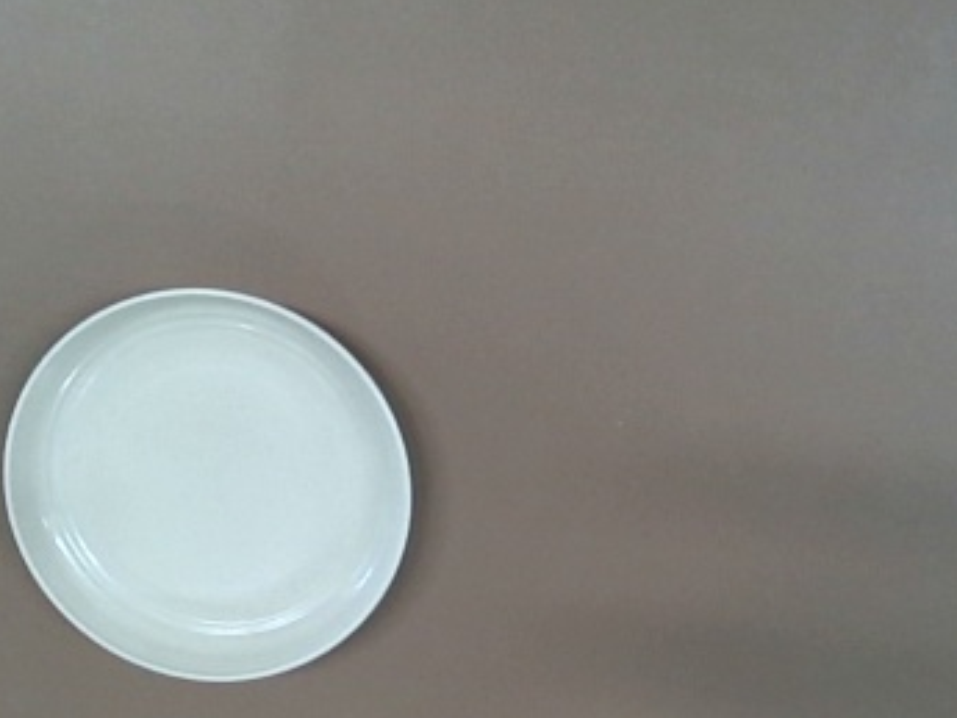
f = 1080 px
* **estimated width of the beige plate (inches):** 8
